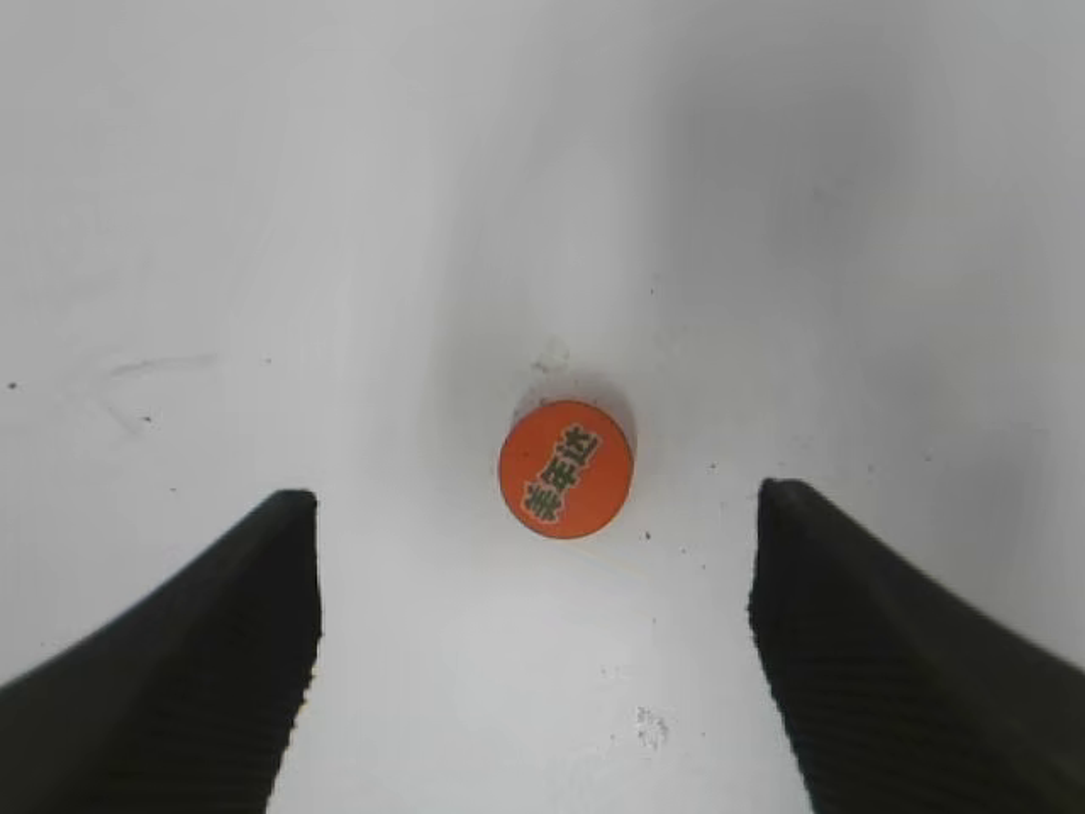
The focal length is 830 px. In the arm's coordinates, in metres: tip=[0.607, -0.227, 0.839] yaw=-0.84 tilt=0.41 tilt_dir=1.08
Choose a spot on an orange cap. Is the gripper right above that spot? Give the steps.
Orange cap: at (567, 458)
Where the gripper would land: (565, 495)
Offset right in the picture ≈ 0.000 m
Offset up in the picture ≈ 0.007 m
Picture right, in the arm's axes = (cos(yaw), sin(yaw)) = (cos(-0.84), sin(-0.84)) = (0.667, -0.745)
Picture up, in the arm's axes = (-sin(yaw), cos(yaw)) = (0.745, 0.667)
Move = offset right × picture right + offset up × picture up = 0.000 × (0.667, -0.745) + 0.007 × (0.745, 0.667) = (0.005, 0.005) m
New position = tip + move = (0.607, -0.227) + (0.005, 0.005) = (0.612, -0.222) m
Distance to move = √(0.005² + 0.005²) = 0.007 m
Lined up (within 0.02 m)? 0.007 < 0.02, so yes
